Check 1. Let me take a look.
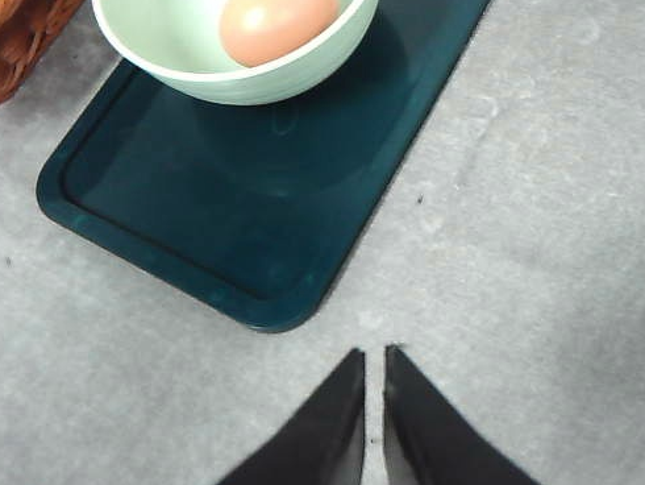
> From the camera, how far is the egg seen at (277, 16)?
10.4in
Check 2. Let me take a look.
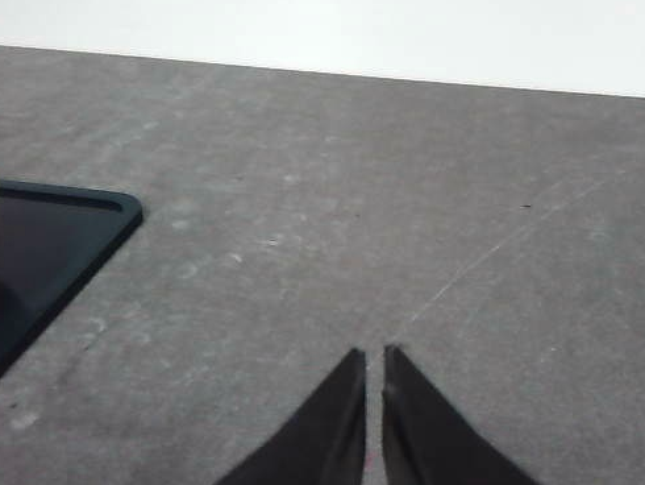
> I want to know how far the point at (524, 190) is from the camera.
18.4in
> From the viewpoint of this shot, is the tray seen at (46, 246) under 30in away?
yep
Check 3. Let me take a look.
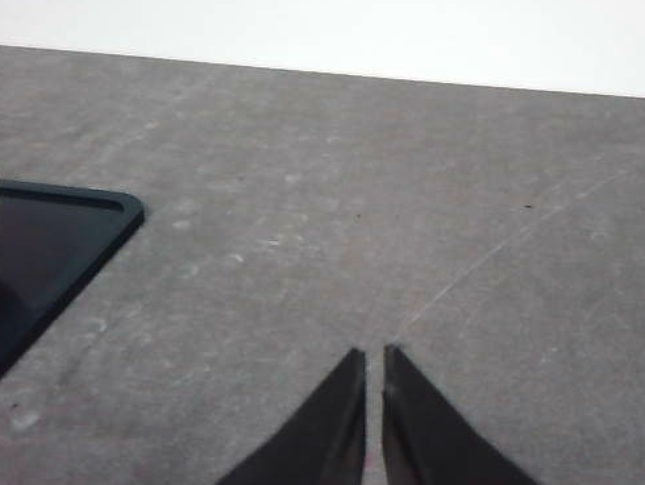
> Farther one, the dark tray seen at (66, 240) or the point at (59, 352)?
the dark tray seen at (66, 240)
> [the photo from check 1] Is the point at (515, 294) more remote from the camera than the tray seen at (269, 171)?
nope
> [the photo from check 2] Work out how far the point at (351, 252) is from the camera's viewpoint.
15.5in
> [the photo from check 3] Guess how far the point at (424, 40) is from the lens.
26.2in
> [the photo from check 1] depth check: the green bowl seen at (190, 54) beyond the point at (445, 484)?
yep
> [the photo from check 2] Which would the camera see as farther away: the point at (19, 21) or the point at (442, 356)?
the point at (19, 21)
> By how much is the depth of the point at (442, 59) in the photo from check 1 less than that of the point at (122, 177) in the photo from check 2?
7.6in
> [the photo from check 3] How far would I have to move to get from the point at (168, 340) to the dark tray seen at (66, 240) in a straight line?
4.8in
